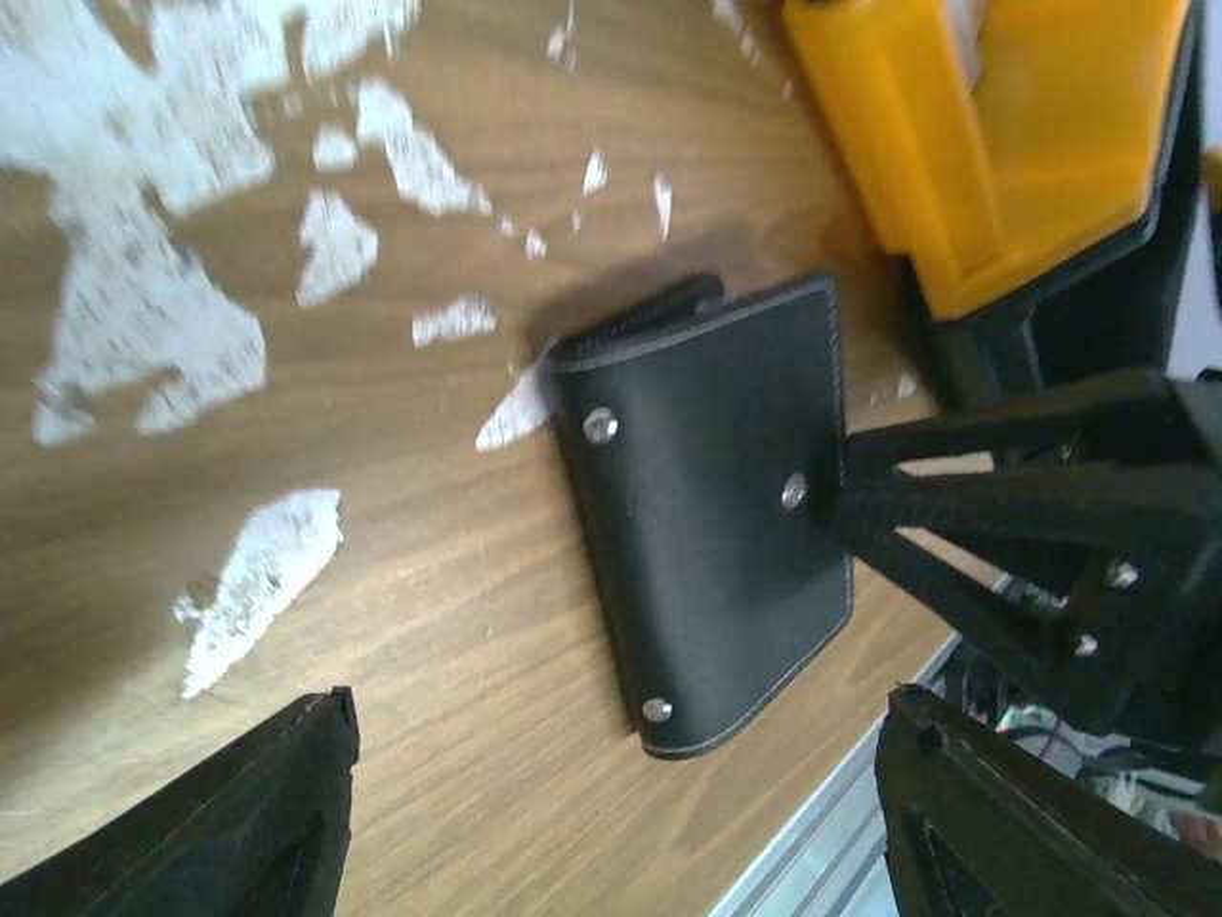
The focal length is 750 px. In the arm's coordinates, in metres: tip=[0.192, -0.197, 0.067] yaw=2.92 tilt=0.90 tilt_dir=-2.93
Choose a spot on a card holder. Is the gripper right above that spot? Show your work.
Card holder: at (701, 400)
Spot straight below the gripper: (369, 637)
Offset right in the image: about 0.070 m
Offset up in the image: about 0.041 m
Image right, in the arm's axes = (cos(yaw), sin(yaw)) = (cos(2.92), sin(2.92)) = (-0.976, 0.220)
Image up, in the arm's axes = (-sin(yaw), cos(yaw)) = (-0.220, -0.976)
Move = offset right * image right + offset up * image up = 0.070 * (-0.976, 0.220) + 0.041 * (-0.220, -0.976) = (-0.077, -0.025) m
Target = tip + move = (0.192, -0.197) + (-0.077, -0.025) = (0.115, -0.222) m
Distance to move = sqrt((-0.077)^2 + (-0.025)^2) = 0.081 m
Lined up (within 0.02 m)? 0.081 >= 0.02, so no
